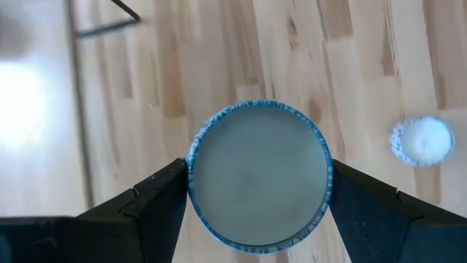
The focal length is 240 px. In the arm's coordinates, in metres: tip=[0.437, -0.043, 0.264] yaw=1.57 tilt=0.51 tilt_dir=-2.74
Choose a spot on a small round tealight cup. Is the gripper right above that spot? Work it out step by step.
Small round tealight cup: pixel (257, 174)
Where the gripper would land: (256, 174)
Offset right in the image ≈ 0.002 m
Offset up in the image ≈ 0.001 m
Image right, in the arm's axes = (cos(yaw), sin(yaw)) = (cos(1.57), sin(1.57)) = (0.001, 1.000)
Image up, in the arm's axes = (-sin(yaw), cos(yaw)) = (-1.000, 0.001)
Move = offset right × image right + offset up × image up = 0.002 × (0.001, 1.000) + 0.001 × (-1.000, 0.001) = (-0.001, 0.002) m
Goal = tip + move = (0.437, -0.043) + (-0.001, 0.002) = (0.436, -0.041) m
Length of the move = √((-0.001)² + 0.002²) = 0.002 m
Lined up (within 0.02 m)? 0.002 < 0.02, so yes
